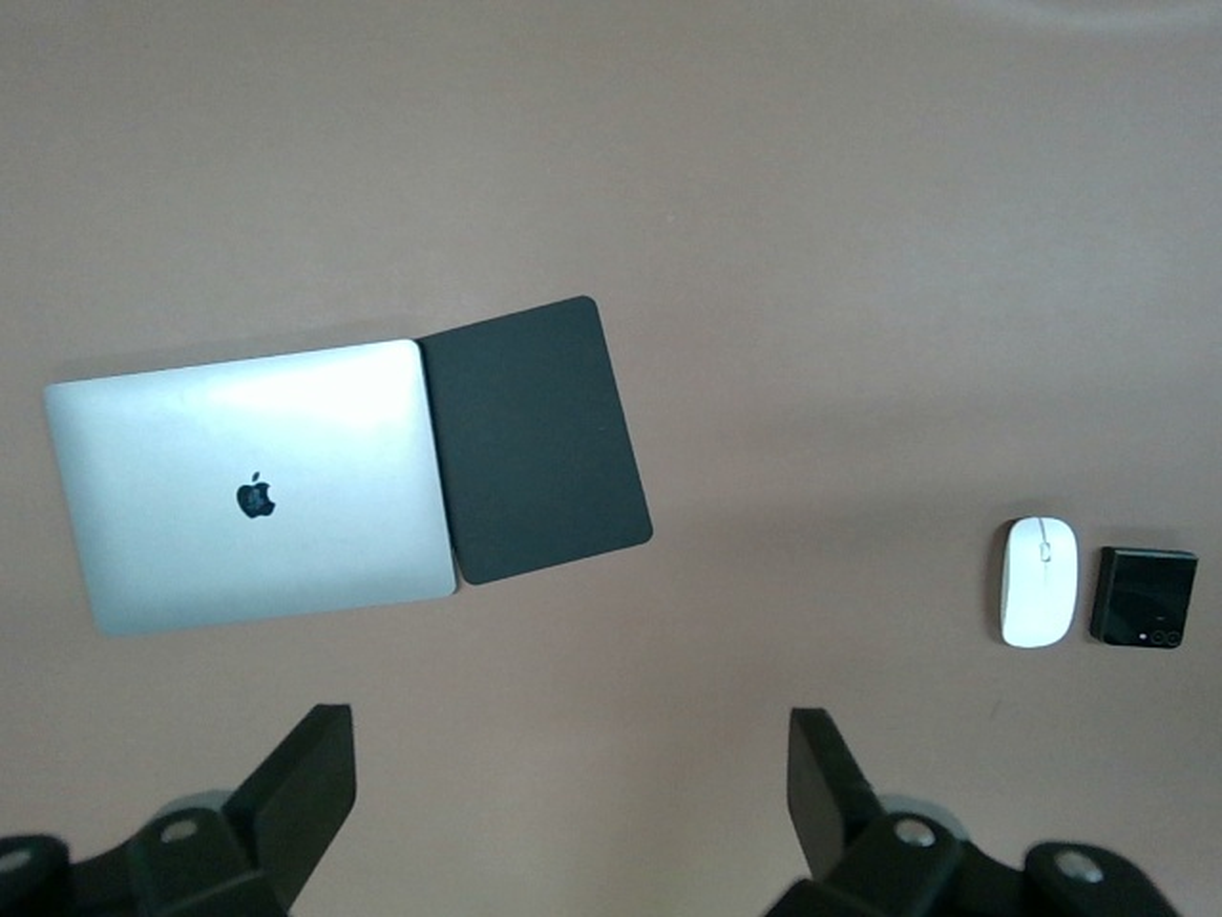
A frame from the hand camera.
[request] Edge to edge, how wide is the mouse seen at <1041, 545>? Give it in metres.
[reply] 0.061 m
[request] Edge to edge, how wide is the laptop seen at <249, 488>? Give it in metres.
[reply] 0.208 m
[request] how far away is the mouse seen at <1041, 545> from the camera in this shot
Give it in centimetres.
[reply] 60.6 cm
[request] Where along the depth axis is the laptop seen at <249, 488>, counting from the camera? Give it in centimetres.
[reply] 59.2 cm
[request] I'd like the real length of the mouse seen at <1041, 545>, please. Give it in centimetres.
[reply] 10.9 cm
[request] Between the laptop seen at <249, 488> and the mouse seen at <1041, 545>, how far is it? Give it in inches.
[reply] 25.5 in
